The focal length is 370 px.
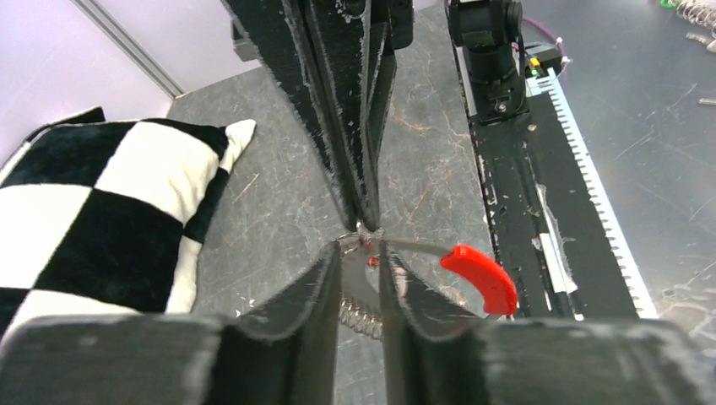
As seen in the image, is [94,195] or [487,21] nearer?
[487,21]

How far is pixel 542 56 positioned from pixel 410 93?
0.208m

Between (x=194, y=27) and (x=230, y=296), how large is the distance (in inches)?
25.69

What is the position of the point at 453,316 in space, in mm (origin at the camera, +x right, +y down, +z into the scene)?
(19, 24, 77)

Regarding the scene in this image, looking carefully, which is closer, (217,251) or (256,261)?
(256,261)

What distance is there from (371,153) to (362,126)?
28 mm

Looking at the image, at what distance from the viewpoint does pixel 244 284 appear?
1.749 feet

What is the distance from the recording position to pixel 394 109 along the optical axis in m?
0.616

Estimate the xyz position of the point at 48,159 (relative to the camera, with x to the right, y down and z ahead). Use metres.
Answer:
(-0.463, -0.064, 0.530)

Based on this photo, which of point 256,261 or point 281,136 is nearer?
point 256,261

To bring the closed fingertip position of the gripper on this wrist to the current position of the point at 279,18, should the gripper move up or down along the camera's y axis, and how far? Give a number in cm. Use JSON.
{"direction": "up", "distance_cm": 7.1}

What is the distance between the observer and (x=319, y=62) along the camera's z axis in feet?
0.359

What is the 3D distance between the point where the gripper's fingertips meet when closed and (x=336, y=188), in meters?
0.032

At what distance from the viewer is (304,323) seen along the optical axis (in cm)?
7.2

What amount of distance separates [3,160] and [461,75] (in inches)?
30.89

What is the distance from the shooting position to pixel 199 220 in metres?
0.609

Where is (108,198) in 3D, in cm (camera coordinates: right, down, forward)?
(-35.5, -0.7, 50.4)

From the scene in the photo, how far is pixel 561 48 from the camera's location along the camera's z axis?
0.544m

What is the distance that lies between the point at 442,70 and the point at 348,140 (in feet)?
1.849

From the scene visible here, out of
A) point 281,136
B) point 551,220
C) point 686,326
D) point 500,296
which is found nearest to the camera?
point 500,296

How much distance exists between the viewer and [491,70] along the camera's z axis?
52.6 cm

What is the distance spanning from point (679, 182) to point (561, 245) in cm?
14.1

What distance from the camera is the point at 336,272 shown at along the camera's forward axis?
0.132m

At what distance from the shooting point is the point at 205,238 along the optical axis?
2.021 feet

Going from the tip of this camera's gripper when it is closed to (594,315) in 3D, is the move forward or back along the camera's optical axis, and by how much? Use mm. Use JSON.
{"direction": "forward", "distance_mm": 201}

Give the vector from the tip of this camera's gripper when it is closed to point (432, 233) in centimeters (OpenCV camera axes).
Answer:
(9.0, 1.9, 31.6)

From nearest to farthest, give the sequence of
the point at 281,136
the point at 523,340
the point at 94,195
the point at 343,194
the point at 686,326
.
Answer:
1. the point at 523,340
2. the point at 343,194
3. the point at 686,326
4. the point at 94,195
5. the point at 281,136
